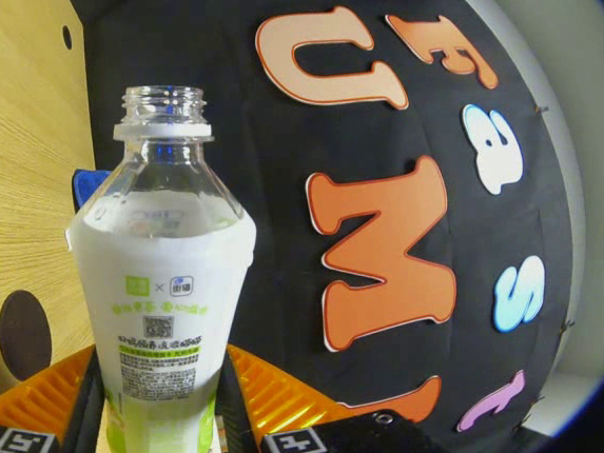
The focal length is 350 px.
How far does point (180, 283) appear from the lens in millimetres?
82

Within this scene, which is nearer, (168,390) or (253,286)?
(168,390)

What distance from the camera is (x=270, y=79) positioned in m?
0.544

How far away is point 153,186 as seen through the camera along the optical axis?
0.084 metres

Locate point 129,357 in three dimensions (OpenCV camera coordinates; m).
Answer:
(-0.049, 0.048, 0.088)

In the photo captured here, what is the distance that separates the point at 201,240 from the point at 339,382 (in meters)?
0.564

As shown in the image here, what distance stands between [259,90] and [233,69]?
0.066 m

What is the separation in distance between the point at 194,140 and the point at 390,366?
2.008 ft

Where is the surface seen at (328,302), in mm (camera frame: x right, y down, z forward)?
(50, 137, 539)

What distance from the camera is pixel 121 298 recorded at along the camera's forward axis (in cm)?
7.9

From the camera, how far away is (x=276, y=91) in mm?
546

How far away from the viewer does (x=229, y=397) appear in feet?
0.352

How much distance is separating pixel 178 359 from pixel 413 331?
1.897 feet

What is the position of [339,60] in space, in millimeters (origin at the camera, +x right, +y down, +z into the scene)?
(104, -350, 587)

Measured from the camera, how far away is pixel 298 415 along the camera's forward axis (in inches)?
3.75

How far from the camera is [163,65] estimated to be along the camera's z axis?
497 mm

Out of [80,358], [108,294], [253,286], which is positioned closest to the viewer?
[108,294]

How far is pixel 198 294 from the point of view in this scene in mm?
87

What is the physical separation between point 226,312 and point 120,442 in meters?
0.100

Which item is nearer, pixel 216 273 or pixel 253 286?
pixel 216 273

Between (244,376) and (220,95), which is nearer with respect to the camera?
(244,376)

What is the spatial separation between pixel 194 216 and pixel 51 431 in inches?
3.34

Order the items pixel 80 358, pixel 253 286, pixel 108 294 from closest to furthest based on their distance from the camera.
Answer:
pixel 108 294, pixel 80 358, pixel 253 286
